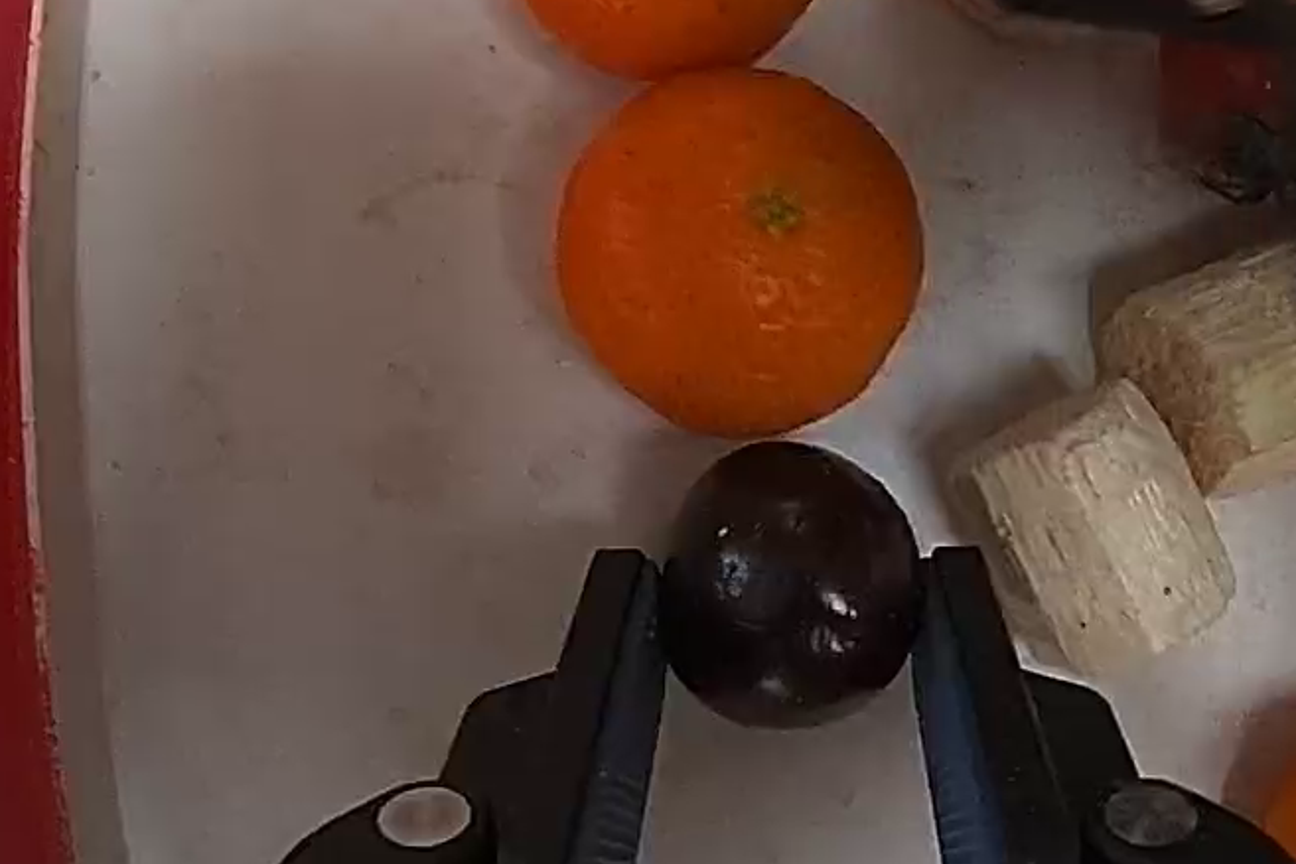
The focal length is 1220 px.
Query: Does the orange located at 740,227 stretch wider than 0.5 inches?
Result: yes
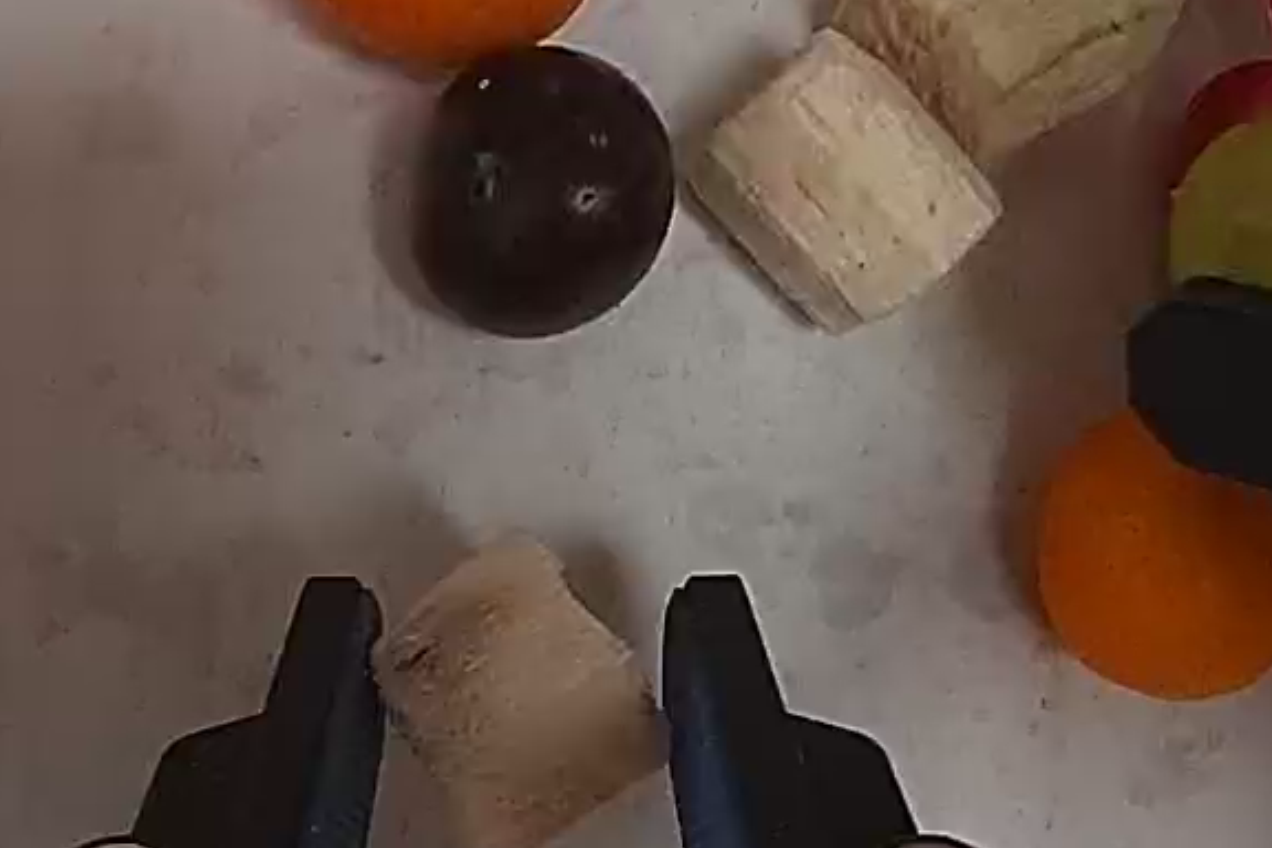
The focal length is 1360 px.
Query: Does the dark fruit located at 542,177 stretch wider than 2.4 inches?
Result: no
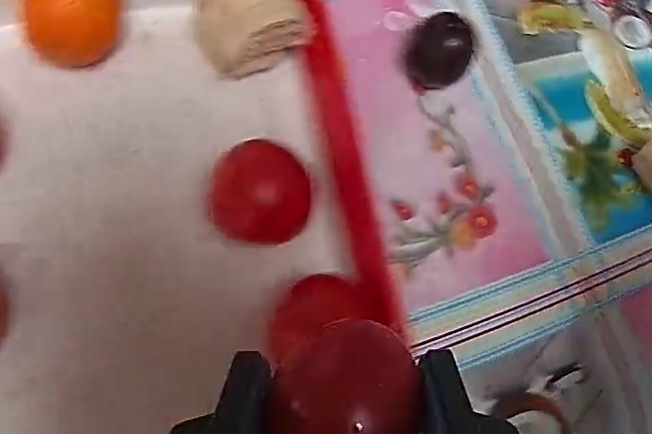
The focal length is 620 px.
Query: Does the dark red tomato located at 258,183 stretch wider than 0.75 inches?
Result: yes
